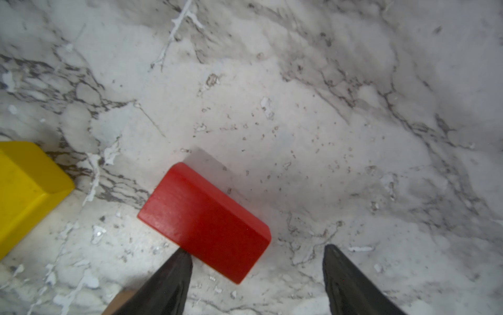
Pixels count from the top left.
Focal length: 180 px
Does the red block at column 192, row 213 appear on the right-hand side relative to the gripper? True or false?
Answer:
false
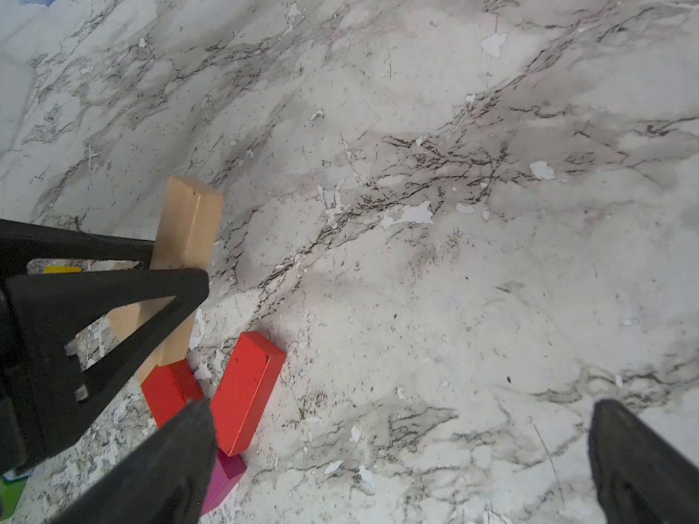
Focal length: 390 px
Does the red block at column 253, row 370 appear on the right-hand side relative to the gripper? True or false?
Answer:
false
